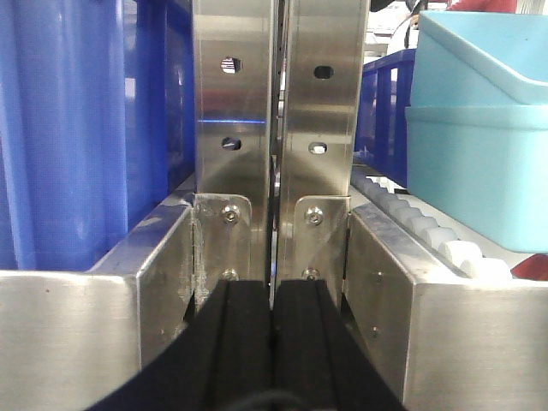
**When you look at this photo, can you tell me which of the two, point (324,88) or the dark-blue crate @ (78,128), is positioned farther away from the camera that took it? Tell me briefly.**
Between point (324,88) and the dark-blue crate @ (78,128), the one lying at greater depth is point (324,88).

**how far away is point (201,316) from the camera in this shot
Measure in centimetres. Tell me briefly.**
In this image, the depth of point (201,316) is roughly 9.2 centimetres.

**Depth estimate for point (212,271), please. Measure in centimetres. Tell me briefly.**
Looking through the camera, point (212,271) is about 29.6 centimetres away.

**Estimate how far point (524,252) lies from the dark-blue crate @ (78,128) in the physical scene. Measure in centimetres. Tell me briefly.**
The dark-blue crate @ (78,128) and point (524,252) are 31.1 centimetres apart.

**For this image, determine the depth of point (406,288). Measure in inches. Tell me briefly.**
Seen from the camera, point (406,288) lies at a depth of 7.1 inches.

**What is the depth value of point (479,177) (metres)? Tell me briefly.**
From where the picture was taken, point (479,177) is about 0.332 metres away.

